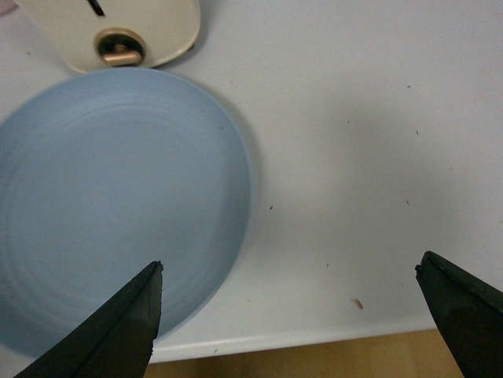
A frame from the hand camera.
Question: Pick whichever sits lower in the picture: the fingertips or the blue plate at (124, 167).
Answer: the fingertips

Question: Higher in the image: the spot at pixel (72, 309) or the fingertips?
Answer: the fingertips

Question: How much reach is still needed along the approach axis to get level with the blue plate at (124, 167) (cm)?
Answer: 15.8

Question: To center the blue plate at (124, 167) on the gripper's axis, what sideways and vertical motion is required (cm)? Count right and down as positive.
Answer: -11.4, 4.1

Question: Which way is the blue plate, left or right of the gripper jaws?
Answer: left

